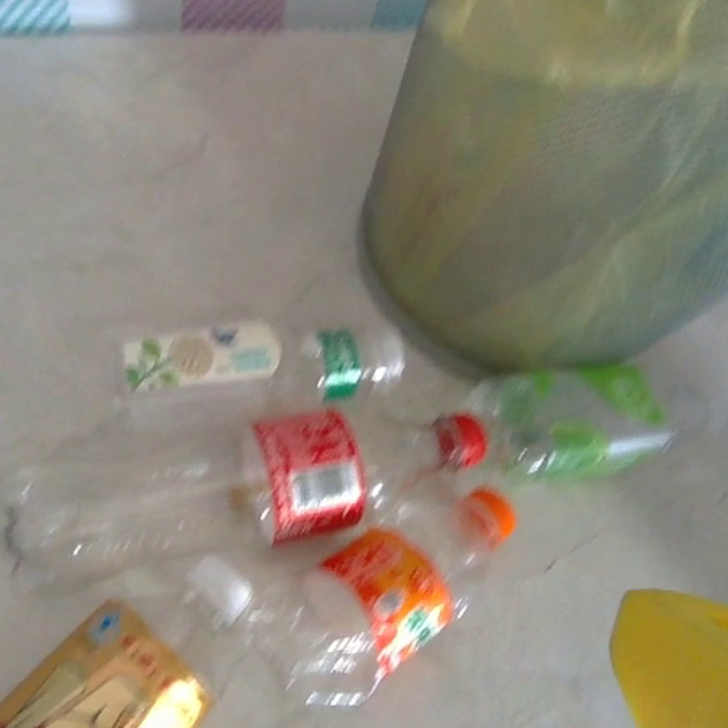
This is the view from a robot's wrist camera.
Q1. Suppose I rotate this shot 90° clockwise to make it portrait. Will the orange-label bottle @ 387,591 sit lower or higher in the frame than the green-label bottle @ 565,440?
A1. Higher.

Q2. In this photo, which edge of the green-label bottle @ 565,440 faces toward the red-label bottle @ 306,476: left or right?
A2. Left.

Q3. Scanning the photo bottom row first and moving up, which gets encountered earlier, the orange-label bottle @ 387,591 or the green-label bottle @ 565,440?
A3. The orange-label bottle.

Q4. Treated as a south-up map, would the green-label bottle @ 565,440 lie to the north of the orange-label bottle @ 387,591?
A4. No.

